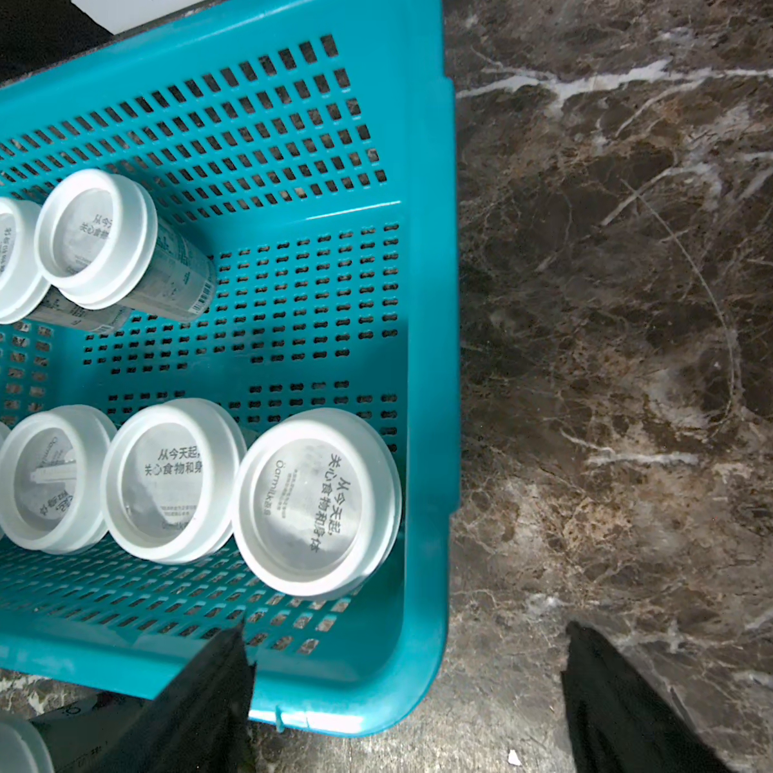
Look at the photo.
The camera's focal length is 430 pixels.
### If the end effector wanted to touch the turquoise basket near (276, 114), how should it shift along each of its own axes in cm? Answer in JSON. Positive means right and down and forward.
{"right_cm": -6.7, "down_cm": -11.0, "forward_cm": 19.9}

